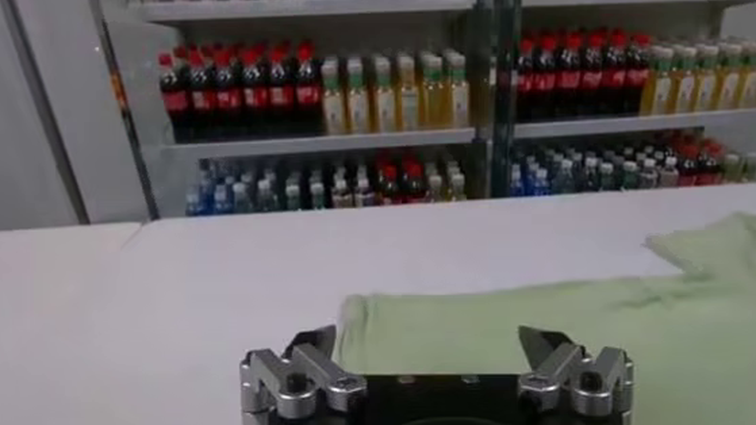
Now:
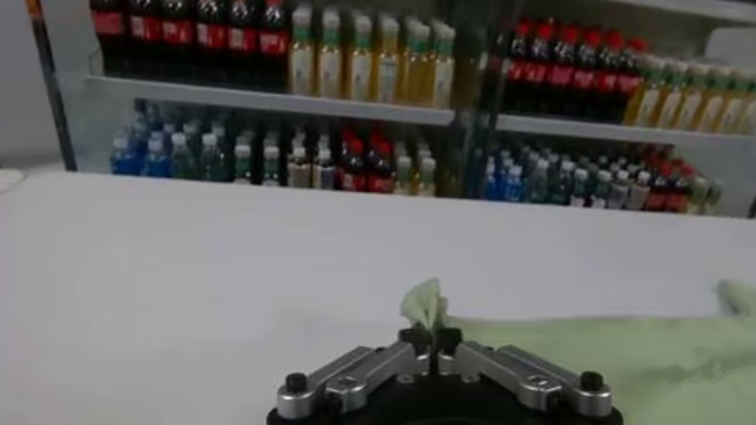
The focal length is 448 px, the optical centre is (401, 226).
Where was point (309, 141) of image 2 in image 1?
[348, 174]
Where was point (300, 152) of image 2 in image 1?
[342, 184]
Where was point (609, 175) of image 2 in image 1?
[635, 165]
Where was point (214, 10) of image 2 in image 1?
[257, 75]
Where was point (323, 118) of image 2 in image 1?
[359, 152]
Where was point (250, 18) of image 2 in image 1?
[287, 76]
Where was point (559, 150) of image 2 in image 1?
[583, 149]
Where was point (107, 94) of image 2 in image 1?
[179, 159]
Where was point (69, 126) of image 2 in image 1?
[153, 189]
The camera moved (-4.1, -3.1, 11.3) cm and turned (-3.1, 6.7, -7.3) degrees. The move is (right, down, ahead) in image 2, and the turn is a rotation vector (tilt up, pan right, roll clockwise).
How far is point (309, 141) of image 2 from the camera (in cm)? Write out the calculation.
In image 1: (348, 174)
Lens distortion: small
With the camera's turn undone = (348, 174) rotated by (3.1, -6.7, 7.3) degrees = (302, 138)
Disparity in x = 302 - 309 = -7 px, too small to triangulate
Depth ~ 128.5 cm
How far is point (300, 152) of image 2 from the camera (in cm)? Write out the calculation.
In image 1: (342, 184)
Lens distortion: small
With the camera's turn undone = (342, 184) rotated by (3.1, -6.7, 7.3) degrees = (295, 147)
Disparity in x = 295 - 300 = -5 px, too small to triangulate
Depth ~ 118.4 cm
